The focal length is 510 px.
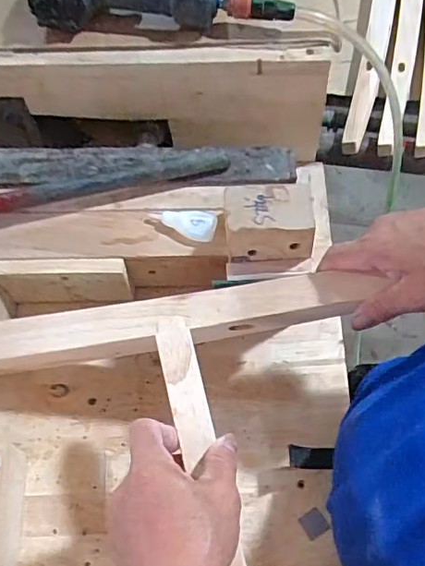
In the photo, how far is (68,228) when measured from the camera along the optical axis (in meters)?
0.613

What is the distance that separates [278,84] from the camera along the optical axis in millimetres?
643

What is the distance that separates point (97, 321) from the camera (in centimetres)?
53.2

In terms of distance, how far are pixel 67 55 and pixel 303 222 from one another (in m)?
0.357

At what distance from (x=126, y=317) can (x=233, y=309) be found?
0.114m

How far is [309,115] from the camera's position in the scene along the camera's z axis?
706 mm

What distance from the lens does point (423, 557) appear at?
0.306 meters

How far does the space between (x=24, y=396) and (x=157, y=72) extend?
404 millimetres

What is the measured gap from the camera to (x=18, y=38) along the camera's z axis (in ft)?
2.085

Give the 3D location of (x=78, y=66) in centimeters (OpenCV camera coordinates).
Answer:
(-14.8, -24.1, 63.1)

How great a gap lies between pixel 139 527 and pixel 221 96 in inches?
20.35

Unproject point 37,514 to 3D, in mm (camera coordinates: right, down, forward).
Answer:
(-186, 248, 541)

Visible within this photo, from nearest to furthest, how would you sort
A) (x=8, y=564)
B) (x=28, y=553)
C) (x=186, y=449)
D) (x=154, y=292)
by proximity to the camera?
(x=186, y=449), (x=8, y=564), (x=28, y=553), (x=154, y=292)

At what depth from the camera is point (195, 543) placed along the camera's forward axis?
0.297 meters

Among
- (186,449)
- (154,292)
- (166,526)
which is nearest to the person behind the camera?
(166,526)

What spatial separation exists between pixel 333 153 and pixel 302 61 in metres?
0.337

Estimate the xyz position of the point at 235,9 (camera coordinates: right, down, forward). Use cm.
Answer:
(2.8, -30.3, 61.5)

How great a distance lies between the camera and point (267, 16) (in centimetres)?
61.5

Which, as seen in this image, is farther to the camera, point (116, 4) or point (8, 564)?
point (116, 4)

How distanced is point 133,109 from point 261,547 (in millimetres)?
540

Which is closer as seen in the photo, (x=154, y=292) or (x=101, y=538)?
(x=101, y=538)

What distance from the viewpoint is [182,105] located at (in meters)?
0.675
